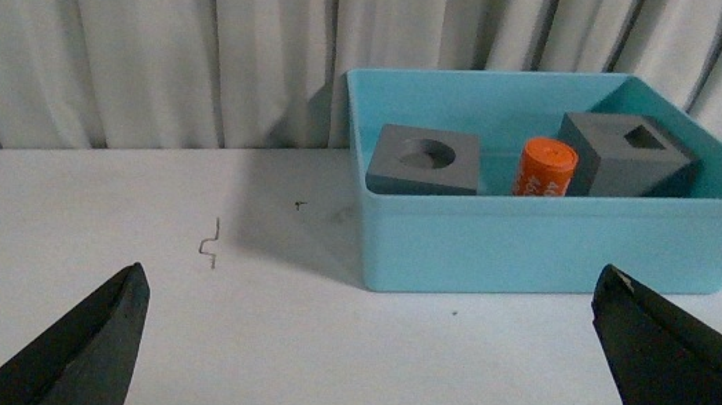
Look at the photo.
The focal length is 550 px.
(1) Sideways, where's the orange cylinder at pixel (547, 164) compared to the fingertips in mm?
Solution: right by 184 millimetres
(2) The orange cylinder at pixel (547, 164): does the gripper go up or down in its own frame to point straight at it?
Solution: down
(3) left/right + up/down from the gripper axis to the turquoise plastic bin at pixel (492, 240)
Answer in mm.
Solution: right by 130 millimetres / down by 195 millimetres
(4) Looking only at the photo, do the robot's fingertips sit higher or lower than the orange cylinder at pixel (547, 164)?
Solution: lower
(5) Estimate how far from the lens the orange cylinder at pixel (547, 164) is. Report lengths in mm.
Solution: approx. 443 millimetres
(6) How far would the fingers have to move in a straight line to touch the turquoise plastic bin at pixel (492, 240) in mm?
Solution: approx. 343 millimetres
